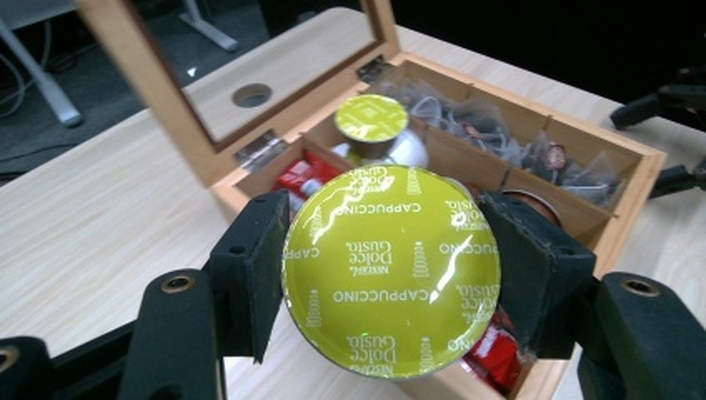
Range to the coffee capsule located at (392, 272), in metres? It's roughly 0.077 m from the lens.
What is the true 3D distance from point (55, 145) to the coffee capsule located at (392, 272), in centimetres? It's about 181.3 cm.
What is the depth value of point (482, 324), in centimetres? Somewhere near 7.3 cm.
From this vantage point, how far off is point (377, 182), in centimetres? The depth is 8.5 cm.
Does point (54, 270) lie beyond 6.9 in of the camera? Yep.
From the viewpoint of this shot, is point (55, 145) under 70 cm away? Nope.
